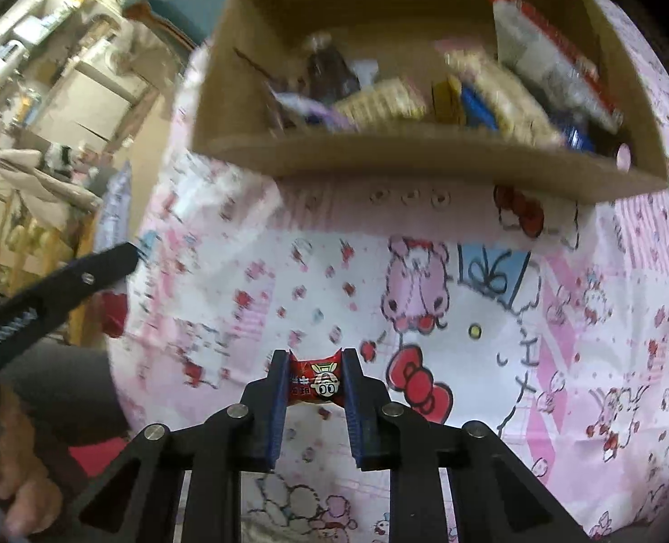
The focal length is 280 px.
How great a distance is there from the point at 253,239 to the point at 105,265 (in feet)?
0.41

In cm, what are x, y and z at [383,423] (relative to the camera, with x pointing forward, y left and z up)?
(7.2, -1.5, -4.4)

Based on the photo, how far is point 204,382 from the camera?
192 mm

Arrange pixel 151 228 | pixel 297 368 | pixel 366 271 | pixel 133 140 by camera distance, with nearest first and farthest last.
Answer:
1. pixel 297 368
2. pixel 366 271
3. pixel 151 228
4. pixel 133 140

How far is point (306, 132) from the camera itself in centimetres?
11.6

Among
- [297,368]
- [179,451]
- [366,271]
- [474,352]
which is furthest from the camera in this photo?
[366,271]

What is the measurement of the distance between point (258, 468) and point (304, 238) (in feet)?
0.54

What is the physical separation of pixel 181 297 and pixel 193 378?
0.07 metres

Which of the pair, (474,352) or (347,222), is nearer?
(474,352)

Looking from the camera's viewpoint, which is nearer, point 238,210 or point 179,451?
point 179,451

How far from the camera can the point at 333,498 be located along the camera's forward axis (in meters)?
0.14

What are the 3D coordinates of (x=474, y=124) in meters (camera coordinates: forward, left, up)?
(0.125, -0.079, 0.082)

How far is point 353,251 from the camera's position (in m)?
0.19

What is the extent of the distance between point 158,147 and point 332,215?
5.136ft

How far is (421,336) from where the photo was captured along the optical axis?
161mm

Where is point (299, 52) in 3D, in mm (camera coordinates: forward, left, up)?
(212, 29, 219)

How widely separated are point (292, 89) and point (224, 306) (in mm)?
194

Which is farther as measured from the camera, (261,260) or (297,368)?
(261,260)

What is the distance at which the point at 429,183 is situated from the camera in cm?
18.7

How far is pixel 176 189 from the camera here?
267 millimetres

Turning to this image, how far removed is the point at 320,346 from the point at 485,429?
0.13 m

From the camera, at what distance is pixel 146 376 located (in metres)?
0.21

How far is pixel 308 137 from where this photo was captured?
0.12 meters
